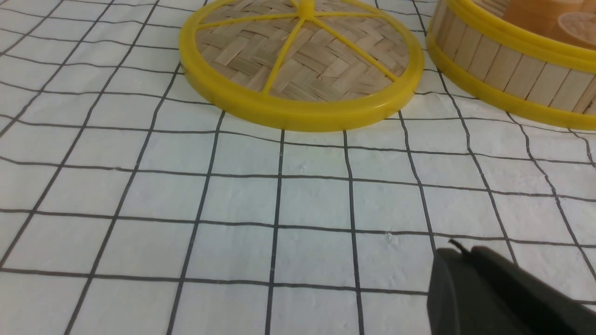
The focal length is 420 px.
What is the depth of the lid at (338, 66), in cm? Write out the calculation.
True size ~ 20.5 cm
Edge pixels: (183, 66), (423, 66)
Size in pixels = 423 - 183 = 240 px
Distance = focal length * true size / size in pixels = 420 * 20.5 / 240 = 35.9 cm
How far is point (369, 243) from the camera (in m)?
0.25
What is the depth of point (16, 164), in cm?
26.8
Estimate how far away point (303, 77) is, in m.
0.33
